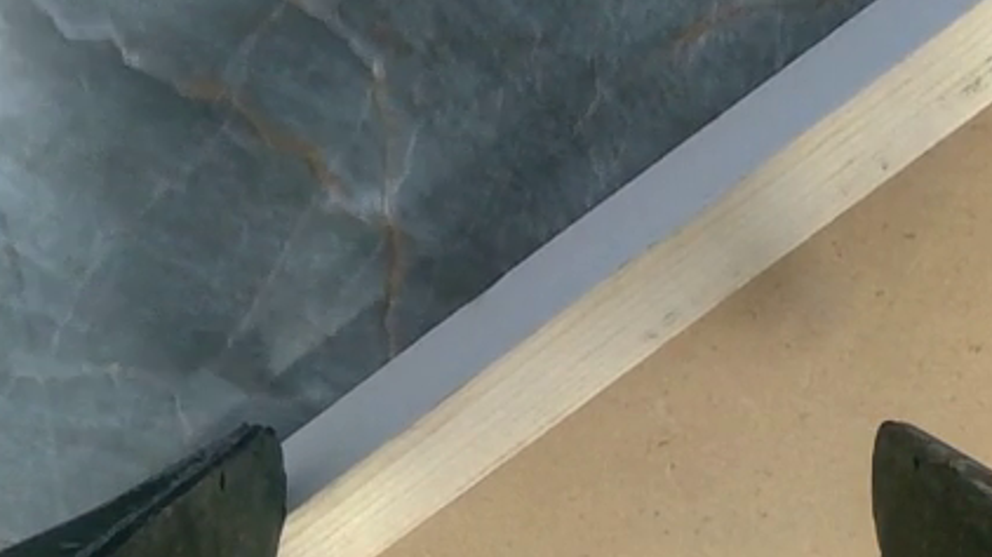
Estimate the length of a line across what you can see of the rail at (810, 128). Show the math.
Physical size ≈ 2.3 cm
Edges: (773, 78), (861, 197)
Size in the image = √((861 − 773)² + (197 − 78)²) = 148 px
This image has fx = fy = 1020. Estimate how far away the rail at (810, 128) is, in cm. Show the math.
Depth = focal length × physical size / size in the image = 1020 × 2.3 / 148 = 15.9 cm
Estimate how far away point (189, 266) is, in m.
0.149
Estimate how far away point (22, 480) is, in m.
0.156
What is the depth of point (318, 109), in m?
0.144
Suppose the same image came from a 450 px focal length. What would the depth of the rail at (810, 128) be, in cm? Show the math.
Depth = focal length × physical size / size in the image = 450 × 2.3 / 148 = 7.0 cm
